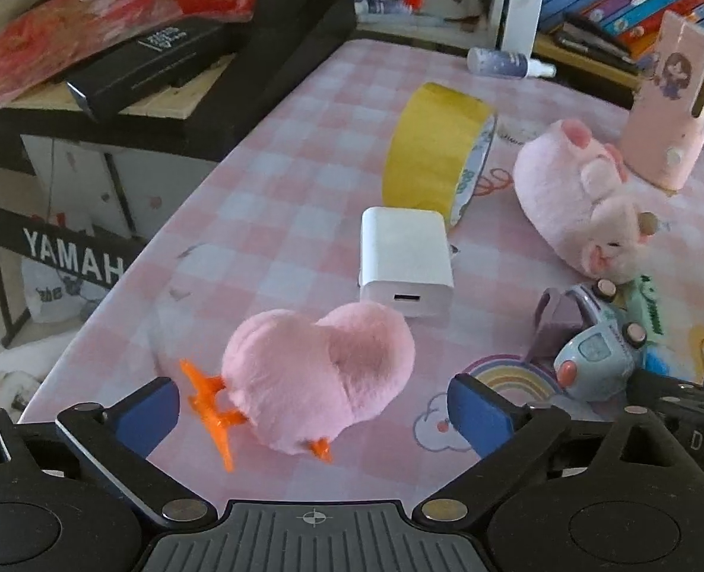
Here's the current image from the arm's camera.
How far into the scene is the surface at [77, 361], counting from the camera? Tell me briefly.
About 0.203 m.

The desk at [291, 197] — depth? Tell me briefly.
0.299 m or so.

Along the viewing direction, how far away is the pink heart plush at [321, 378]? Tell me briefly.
I'd estimate 0.160 m.

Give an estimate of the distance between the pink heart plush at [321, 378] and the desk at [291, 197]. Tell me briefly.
About 0.171 m apart.

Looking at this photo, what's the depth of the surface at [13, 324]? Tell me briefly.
That's 1.021 m.

